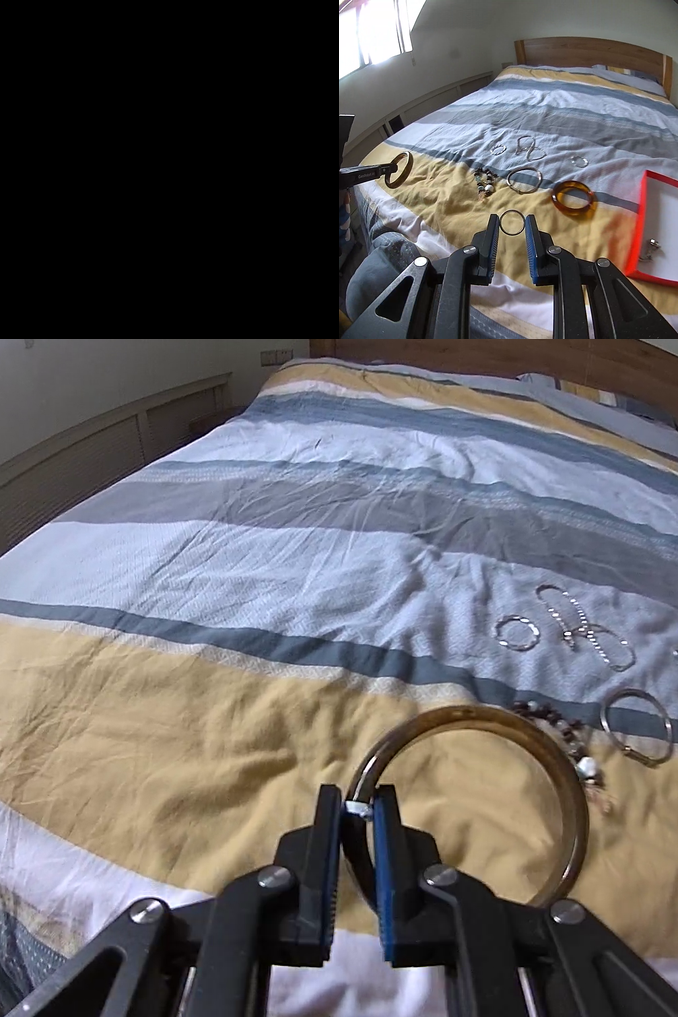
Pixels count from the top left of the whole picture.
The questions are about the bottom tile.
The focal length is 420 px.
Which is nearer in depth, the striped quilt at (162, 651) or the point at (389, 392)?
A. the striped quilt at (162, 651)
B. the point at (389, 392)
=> A
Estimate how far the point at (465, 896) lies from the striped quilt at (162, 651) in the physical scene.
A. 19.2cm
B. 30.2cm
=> B
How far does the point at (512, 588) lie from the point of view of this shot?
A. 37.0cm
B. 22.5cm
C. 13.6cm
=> A
